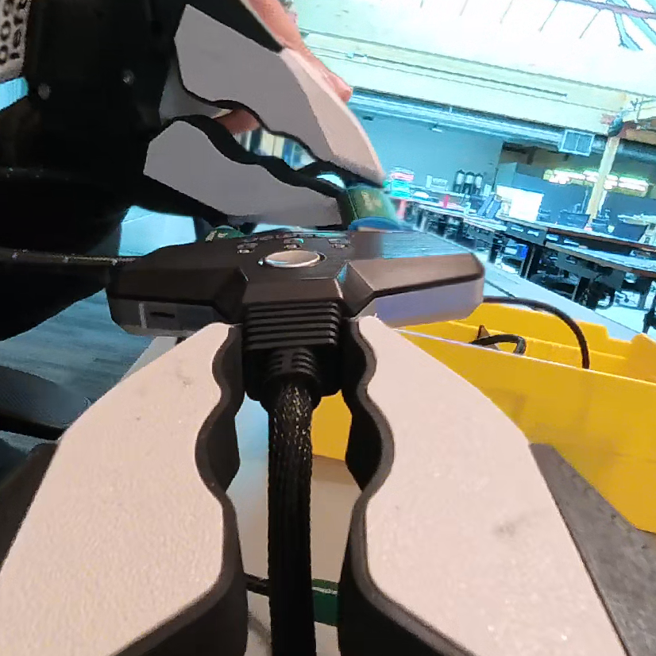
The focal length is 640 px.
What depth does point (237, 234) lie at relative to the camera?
30.5 cm

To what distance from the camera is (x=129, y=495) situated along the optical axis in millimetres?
82

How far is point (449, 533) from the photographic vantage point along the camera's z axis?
7.9 cm

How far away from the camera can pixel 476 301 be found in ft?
0.567

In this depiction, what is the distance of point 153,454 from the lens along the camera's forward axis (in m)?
0.089

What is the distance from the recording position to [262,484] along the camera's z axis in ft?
1.265

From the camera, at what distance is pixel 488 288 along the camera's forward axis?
1.584 m

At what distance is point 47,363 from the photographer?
238.6 cm

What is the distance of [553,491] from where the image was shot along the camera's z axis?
8.6 centimetres
